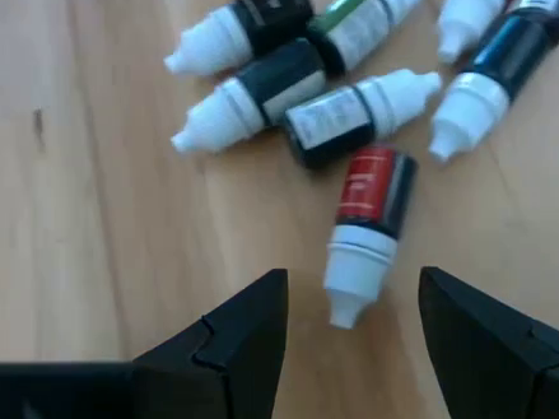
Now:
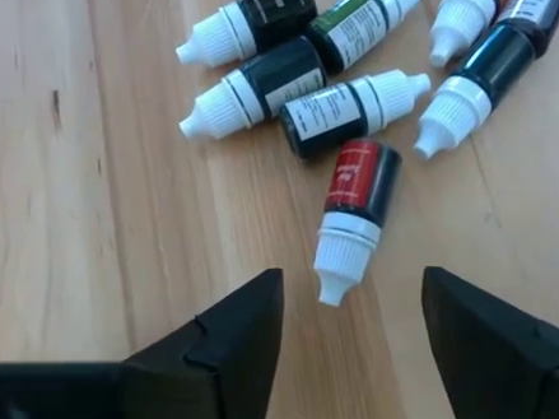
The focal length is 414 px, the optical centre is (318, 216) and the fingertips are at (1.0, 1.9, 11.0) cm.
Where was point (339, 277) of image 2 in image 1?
[353, 296]
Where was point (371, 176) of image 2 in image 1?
[385, 185]
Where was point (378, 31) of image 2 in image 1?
[381, 28]
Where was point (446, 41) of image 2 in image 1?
[455, 36]
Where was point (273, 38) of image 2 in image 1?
[270, 41]
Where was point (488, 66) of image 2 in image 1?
[502, 60]
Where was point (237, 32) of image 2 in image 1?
[231, 37]
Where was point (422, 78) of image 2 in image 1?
[432, 76]
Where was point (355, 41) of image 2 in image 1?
[358, 40]
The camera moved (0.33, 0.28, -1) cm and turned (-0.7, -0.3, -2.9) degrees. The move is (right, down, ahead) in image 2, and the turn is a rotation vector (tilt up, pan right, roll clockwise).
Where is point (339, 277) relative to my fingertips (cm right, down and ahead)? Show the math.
In image 1: (353, 296)
Lens distortion: small
Corrected for the turn = (353, 296) rotated by (0.7, 0.3, 2.9) degrees = (351, 293)
Parallax in y = 293 − 277 = 16 px
Pixels from centre = 293 − 216 = 77 px
Depth = (focal length × move down − pixels from centre × move ahead) ÷ parallax = (414 × 0.28 − 77 × (-1)) ÷ 16 = (115.92 − (-77)) ÷ 16 = 192.92 ÷ 16 = 12.1 cm
Right of the camera = (x − centre x) × depth ÷ focal length = (339 − 318) × 12.1 ÷ 414 = 0.6 cm
Down from the camera = (y − centre y) × depth ÷ focal length = (277 − 216) × 12.1 ÷ 414 = 1.8 cm
Offset = (right, down, depth) − fingertips = (0.6, 1.8, 12.1) − (1.0, 1.9, 11.0) = (-0.4, -0.1, 1.1) cm
Between the fingers? maybe
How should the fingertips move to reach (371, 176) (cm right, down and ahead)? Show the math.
In image 1: (385, 185)
Lens distortion: small
Corrected for the turn = (385, 185) rotated by (0.7, 0.3, 2.9) degrees = (389, 183)
Parallax in x = 389 − 371 = 18 px
Pixels from centre = 389 − 318 = 71 px
Depth = (focal length × move right − pixels from centre × move ahead) ÷ parallax = (414 × 0.33 − 71 × (-1)) ÷ 18 = (136.62 − (-71)) ÷ 18 = 207.62 ÷ 18 = 11.5 cm
Right of the camera = (x − centre x) × depth ÷ focal length = (371 − 318) × 11.5 ÷ 414 = 1.5 cm
Down from the camera = (y − centre y) × depth ÷ focal length = (176 − 216) × 11.5 ÷ 414 = -1.1 cm
Offset = (right, down, depth) − fingertips = (1.5, -1.1, 11.5) − (1.0, 1.9, 11.0) = (0.5, -3.0, 0.5) cm
Between the fingers? no
